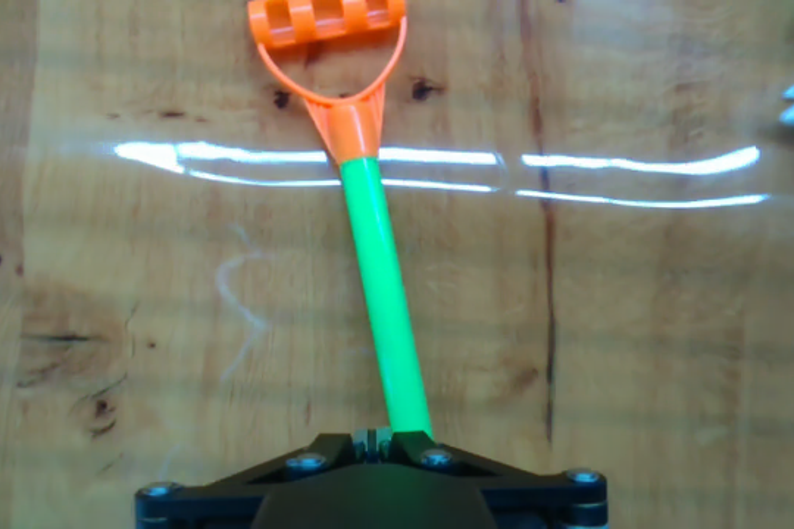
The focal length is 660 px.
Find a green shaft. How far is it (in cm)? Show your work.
Location: (400, 372)
Edge pixels: (366, 303), (405, 295)
Size in pixels = √((405 - 366)² + (303 - 295)²) = 40 px
Physical size ≈ 1.9 cm
Depth = focal length · physical size / size in pixels = 660 · 1.9 / 40 = 31.4 cm
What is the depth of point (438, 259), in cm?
34.7
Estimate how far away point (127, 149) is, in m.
0.34
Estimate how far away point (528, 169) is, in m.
0.35
